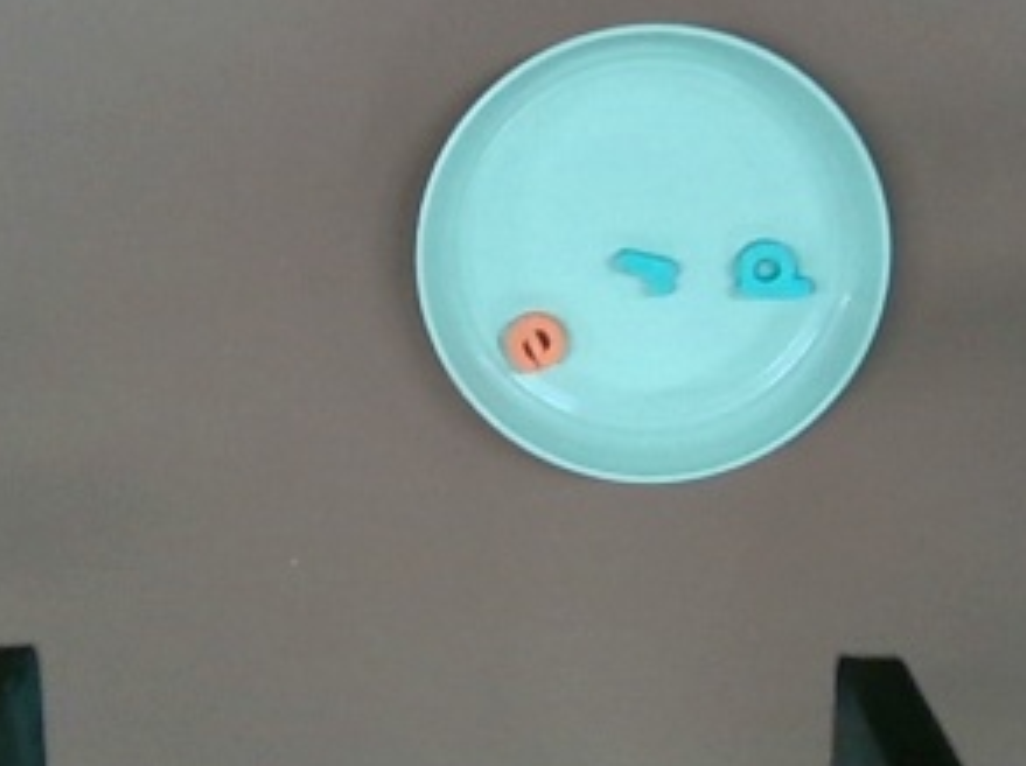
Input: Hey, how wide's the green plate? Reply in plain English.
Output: Side to side, the width of the green plate is about 19.8 cm.
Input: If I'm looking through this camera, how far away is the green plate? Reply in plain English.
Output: Seen from the camera, the green plate lies at a depth of 58.7 cm.
